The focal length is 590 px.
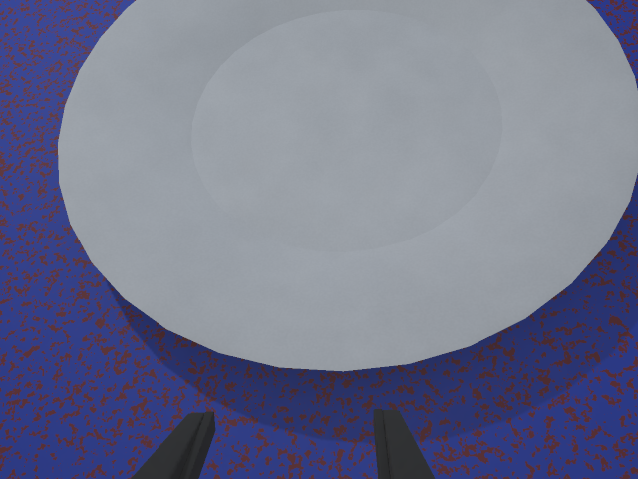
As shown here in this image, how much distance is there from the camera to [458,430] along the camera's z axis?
0.571ft

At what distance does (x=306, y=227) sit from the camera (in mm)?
210

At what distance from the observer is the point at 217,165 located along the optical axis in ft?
0.75

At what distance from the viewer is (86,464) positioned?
18.2 centimetres

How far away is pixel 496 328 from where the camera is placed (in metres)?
0.17

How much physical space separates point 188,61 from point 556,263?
0.17m

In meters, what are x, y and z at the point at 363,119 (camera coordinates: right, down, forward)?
(0.018, -0.047, 0.231)

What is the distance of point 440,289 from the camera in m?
0.18

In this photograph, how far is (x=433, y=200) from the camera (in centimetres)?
21.0

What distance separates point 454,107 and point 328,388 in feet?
0.39

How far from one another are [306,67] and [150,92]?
0.07 meters

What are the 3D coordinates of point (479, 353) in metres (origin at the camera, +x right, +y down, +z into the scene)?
(0.051, 0.036, 0.185)

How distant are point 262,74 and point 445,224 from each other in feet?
0.34

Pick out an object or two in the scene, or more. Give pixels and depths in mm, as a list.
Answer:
- plate (348, 169): 220 mm

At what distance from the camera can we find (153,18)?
256 millimetres
